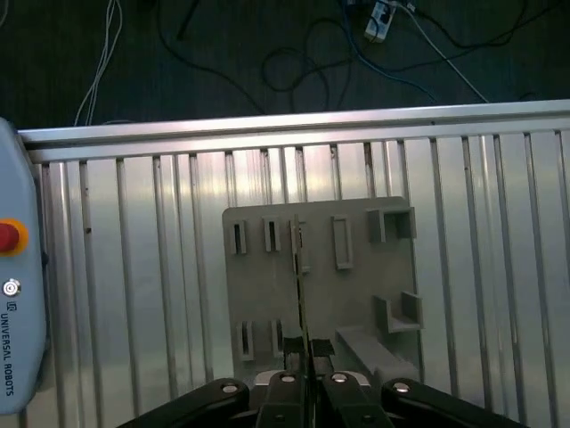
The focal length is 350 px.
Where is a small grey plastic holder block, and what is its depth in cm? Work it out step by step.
Pixel: (406, 320)
Endpoints: (376, 315), (421, 309)
Apparent size = √((421 − 376)² + (315 − 309)²) = 45 px
Real size ≈ 4.7 cm
Depth = focal length × real size / apparent size = 350 × 4.7 / 45 = 36.6 cm
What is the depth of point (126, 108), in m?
1.191
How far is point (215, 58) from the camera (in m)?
1.220
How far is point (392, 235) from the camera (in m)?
0.399
